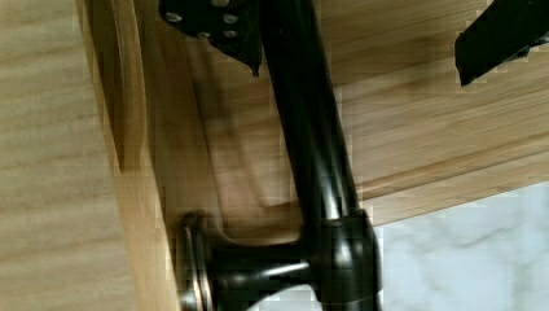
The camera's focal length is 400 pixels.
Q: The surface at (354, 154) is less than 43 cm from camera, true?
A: yes
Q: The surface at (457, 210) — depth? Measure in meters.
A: about 0.231 m
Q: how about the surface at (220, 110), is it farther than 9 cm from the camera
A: yes
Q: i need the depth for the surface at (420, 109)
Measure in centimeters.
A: about 22.0 cm
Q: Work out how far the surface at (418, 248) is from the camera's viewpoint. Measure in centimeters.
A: about 23.0 cm
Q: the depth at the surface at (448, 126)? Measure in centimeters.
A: about 22.0 cm
